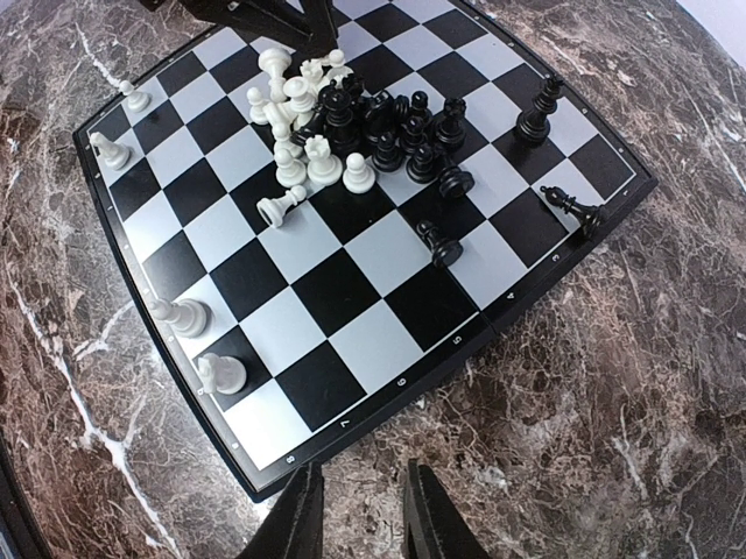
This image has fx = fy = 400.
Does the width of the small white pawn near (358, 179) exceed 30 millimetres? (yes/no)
no

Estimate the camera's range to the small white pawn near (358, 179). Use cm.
19.0 centimetres

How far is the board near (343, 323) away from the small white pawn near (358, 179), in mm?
69 millimetres

